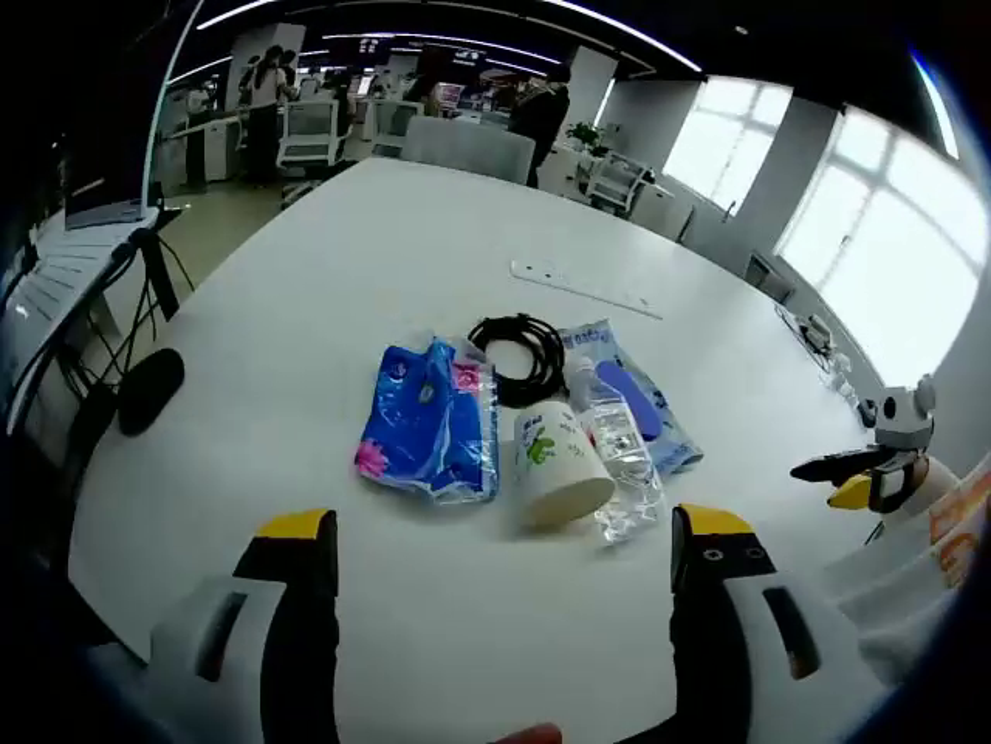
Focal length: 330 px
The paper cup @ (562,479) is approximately 5.9 cm in width.
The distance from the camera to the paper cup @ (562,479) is 20.0 cm.
